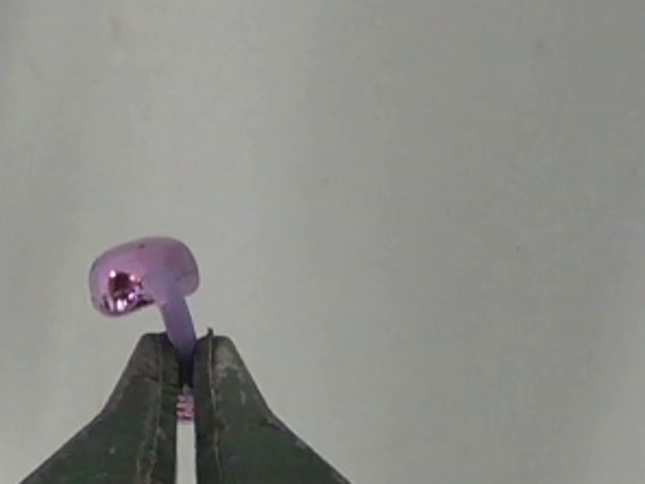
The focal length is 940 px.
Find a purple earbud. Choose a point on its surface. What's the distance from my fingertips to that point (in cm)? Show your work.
Where the fingertips would meet: pixel (189, 354), depth: about 14.9 cm
Purple earbud: pixel (142, 273), depth: about 14.8 cm
Forward = object depth - fingertip depth = 14.8 - 14.9 = -0.1 cm
Right of the fingertips: about -0.7 cm
Down from the fingertips: about -1.3 cm
Total distance = sqrt(forward^2 + right^2 + down^2) = sqrt((-0.1)^2 + (-0.7)^2 + (-1.3)^2) = 1.5 cm
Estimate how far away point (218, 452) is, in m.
0.094
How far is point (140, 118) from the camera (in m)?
0.352
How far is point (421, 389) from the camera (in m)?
0.305
